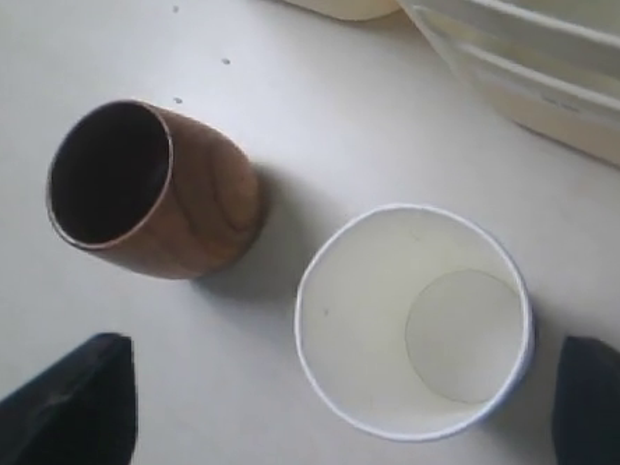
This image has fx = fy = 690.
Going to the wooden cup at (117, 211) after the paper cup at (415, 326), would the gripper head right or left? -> left
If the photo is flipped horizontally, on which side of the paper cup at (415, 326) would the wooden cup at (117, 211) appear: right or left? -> right
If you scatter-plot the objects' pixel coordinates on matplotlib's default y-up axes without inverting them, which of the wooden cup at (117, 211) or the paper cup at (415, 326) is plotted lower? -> the wooden cup
